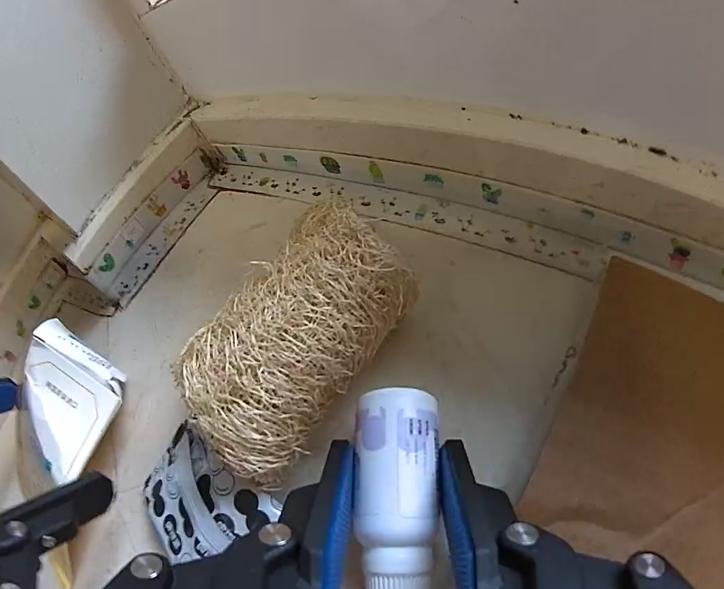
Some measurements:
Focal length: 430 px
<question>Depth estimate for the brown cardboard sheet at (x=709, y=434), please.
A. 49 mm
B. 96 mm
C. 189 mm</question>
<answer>B. 96 mm</answer>
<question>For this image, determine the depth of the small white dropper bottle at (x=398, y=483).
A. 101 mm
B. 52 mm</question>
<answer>A. 101 mm</answer>
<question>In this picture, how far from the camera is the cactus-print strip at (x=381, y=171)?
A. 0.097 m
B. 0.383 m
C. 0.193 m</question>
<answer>C. 0.193 m</answer>
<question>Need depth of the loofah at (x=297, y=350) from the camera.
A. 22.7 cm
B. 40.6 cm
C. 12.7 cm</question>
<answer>C. 12.7 cm</answer>
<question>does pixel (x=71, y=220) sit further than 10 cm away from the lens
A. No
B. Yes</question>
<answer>B. Yes</answer>
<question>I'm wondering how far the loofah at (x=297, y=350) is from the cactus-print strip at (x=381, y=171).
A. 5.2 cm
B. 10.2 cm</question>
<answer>B. 10.2 cm</answer>
